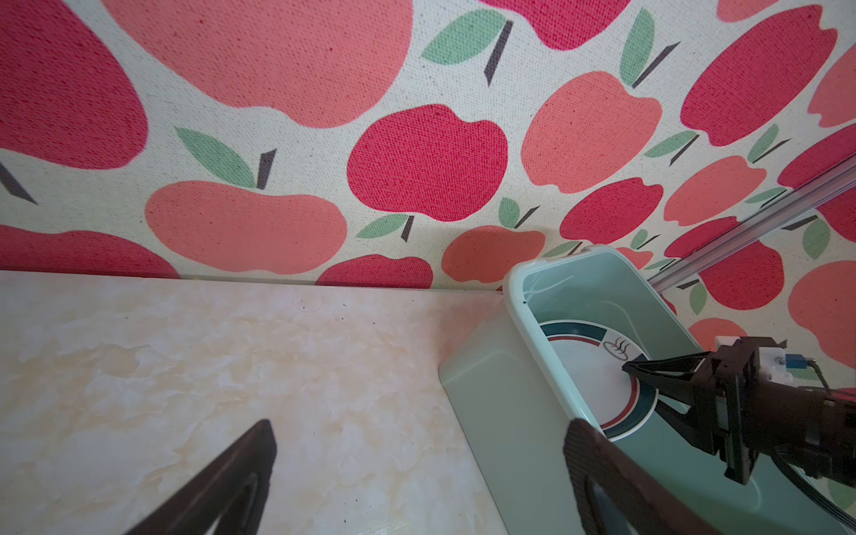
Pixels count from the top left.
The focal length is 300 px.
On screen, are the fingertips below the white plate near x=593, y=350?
yes

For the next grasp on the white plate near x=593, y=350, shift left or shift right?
right

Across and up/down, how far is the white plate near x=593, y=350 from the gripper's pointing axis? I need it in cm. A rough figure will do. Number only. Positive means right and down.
(21, 17)

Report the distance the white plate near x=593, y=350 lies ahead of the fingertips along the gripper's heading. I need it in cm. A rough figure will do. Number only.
22

